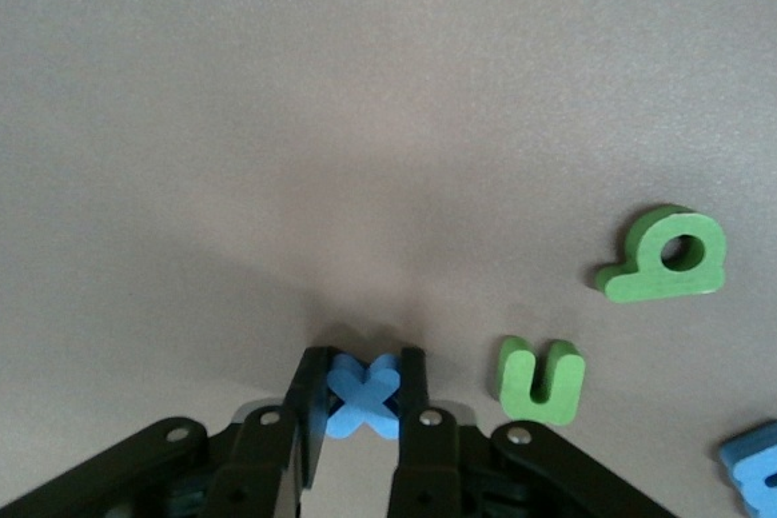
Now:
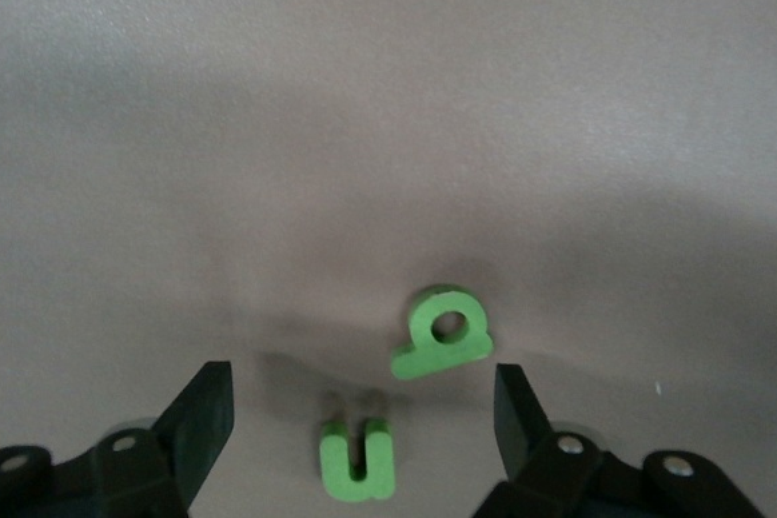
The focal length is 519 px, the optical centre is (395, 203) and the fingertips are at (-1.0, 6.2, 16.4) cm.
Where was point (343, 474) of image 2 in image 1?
[524, 393]
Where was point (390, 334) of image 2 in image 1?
[603, 251]
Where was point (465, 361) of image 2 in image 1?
[689, 293]
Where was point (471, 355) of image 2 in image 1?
[698, 288]
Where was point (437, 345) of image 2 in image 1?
[663, 269]
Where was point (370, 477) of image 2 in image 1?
[552, 400]
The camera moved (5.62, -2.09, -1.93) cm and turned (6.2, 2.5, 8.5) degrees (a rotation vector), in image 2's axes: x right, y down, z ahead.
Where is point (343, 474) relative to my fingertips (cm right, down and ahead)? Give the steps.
In image 1: (524, 393)
Lens distortion: small
Without the rotation = (524, 393) rotated by (-6.2, -2.5, -8.5) degrees = (537, 436)
Shift in x = 537 − 343 = 194 px
Pixels from centre = 537 − 395 = 142 px
Depth = (focal length × move right − pixels from centre × move ahead) / shift = (519 × 5.62 − 142 × (-1.93)) / 194 = (2916.78 − (-274.06)) / 194 = 3190.84 / 194 = 16.4 cm
Right of the camera = (x − centre x) × depth / focal length = (343 − 395) × 16.4 / 519 = -1.6 cm
Down from the camera = (y − centre y) × depth / focal length = (474 − 203) × 16.4 / 519 = 8.6 cm
From the fingertips = (right, down, depth) − fingertips = (-1.6, 8.6, 16.4) − (-1.0, 6.2, 16.4) = (-0.6, 2.4, 0.0) cm
Is that point where the fingertips would close? no
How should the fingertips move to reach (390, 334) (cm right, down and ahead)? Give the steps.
In image 1: (603, 251)
Lens distortion: small
Without the rotation = (603, 251) rotated by (-6.2, -2.5, -8.5) degrees = (589, 277)
Shift in x = 589 − 390 = 199 px
Pixels from centre = 589 − 395 = 194 px
Depth = (focal length × move right − pixels from centre × move ahead) / shift = (519 × 5.62 − 194 × (-1.93)) / 199 = (2916.78 − (-374.42)) / 199 = 3291.2 / 199 = 16.5 cm
Right of the camera = (x − centre x) × depth / focal length = (390 − 395) × 16.5 / 519 = -0.2 cm
Down from the camera = (y − centre y) × depth / focal length = (334 − 203) × 16.5 / 519 = 4.2 cm
From the fingertips = (right, down, depth) − fingertips = (-0.2, 4.2, 16.5) − (-1.0, 6.2, 16.4) = (0.8, -2.0, 0.1) cm
Is that point where the fingertips would close? no
